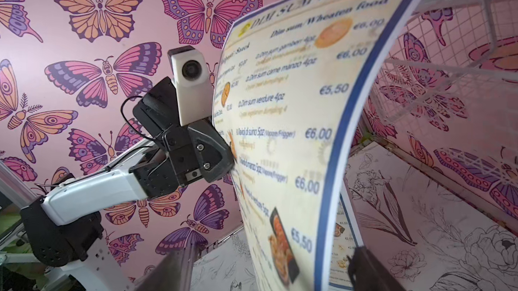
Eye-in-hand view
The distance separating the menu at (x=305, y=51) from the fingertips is 8.1cm.
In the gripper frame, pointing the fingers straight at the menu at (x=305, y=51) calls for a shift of 1.5cm right and 6.8cm up.
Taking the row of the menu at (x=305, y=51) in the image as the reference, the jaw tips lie below it.
